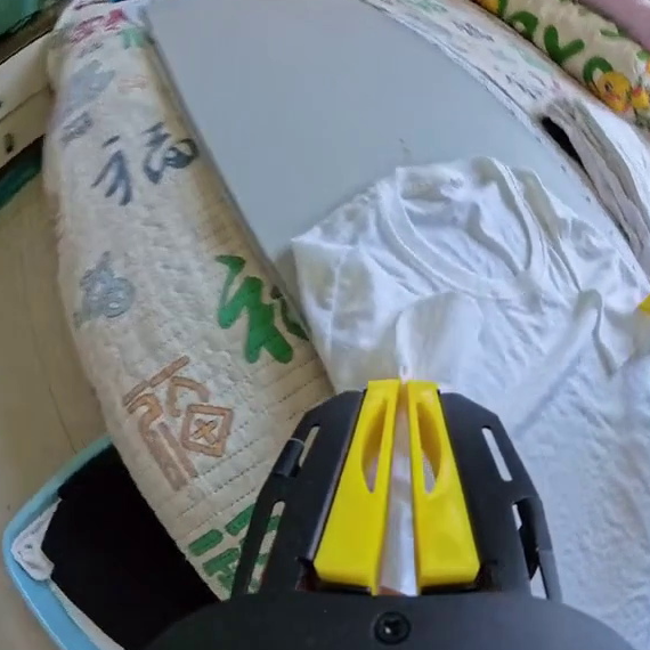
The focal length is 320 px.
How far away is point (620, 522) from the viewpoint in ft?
0.515

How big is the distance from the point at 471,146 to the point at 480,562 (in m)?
0.361

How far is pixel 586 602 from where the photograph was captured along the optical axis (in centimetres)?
13.6

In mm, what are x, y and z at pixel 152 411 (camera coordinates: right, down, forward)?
(-112, 49, 187)

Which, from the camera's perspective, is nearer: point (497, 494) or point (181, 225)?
point (497, 494)

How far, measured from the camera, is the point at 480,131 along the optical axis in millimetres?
306

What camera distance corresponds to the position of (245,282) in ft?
0.706

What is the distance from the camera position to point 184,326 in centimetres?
20.4

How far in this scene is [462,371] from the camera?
0.195 meters

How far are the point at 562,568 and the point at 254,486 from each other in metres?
0.239

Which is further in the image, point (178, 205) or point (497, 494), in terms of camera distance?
point (178, 205)

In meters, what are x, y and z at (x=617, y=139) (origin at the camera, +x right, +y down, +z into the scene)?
(0.418, -0.318, 0.313)

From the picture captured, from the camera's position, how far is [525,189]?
0.877 feet

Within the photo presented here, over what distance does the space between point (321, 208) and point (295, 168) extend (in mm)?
46

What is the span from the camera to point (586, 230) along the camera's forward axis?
26.6 centimetres

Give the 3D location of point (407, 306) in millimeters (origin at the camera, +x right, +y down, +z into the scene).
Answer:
(52, -13, 199)

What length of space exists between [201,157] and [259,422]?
0.220 meters

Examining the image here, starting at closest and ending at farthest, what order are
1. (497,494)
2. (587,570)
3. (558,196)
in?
(497,494) → (587,570) → (558,196)

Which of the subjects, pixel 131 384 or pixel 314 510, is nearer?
pixel 314 510

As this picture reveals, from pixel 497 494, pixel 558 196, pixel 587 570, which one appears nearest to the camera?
pixel 497 494

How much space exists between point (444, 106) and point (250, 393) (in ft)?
1.196

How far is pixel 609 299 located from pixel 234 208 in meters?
0.350

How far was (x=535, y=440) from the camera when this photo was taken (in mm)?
182
